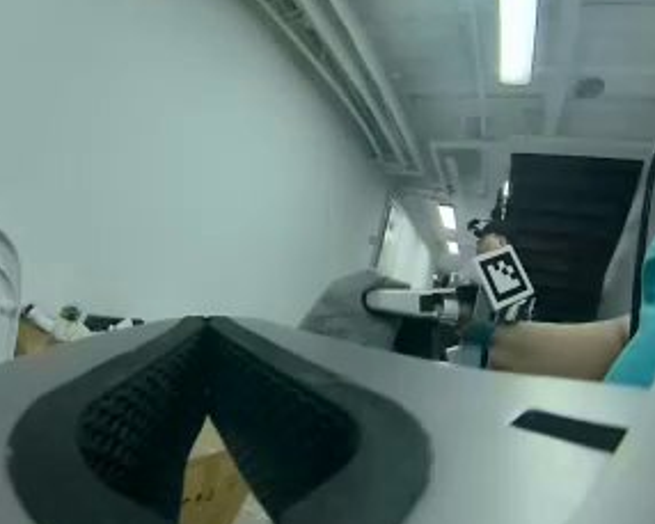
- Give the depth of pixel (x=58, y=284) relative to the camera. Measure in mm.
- 1086 mm.
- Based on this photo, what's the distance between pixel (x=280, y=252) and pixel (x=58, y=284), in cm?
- I get 155.2 cm.
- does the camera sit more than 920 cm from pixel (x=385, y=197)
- no
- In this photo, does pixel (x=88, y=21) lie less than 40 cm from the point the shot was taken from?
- no
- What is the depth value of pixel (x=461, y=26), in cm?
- Roughly 196.8 cm from the viewpoint.
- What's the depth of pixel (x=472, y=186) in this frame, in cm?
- It's roughly 432.9 cm from the lens.
